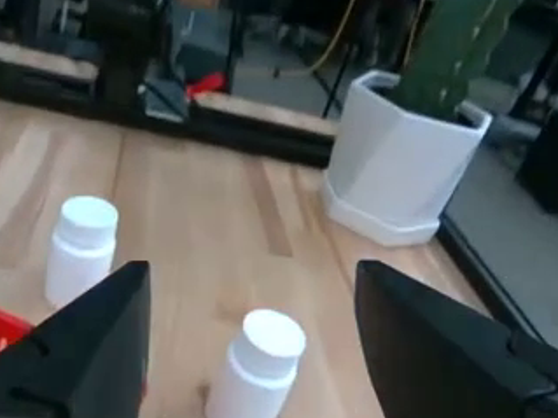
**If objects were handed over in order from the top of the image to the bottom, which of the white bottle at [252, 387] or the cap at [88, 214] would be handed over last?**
the white bottle

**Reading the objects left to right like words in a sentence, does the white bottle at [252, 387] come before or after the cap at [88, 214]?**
after

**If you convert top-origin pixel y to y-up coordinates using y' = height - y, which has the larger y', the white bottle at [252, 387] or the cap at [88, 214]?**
the cap

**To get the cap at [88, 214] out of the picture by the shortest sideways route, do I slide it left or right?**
left

